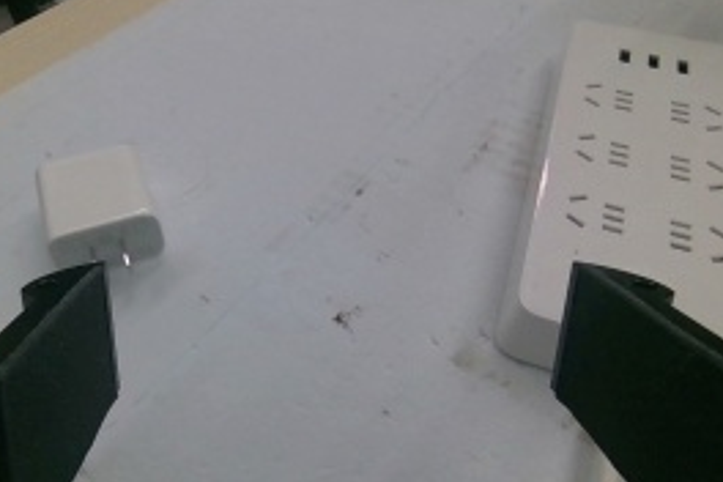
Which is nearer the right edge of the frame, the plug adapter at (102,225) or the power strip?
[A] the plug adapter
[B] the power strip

[B]

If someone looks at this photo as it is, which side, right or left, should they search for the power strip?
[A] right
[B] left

[A]

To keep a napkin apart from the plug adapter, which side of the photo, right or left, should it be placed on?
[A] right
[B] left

[A]

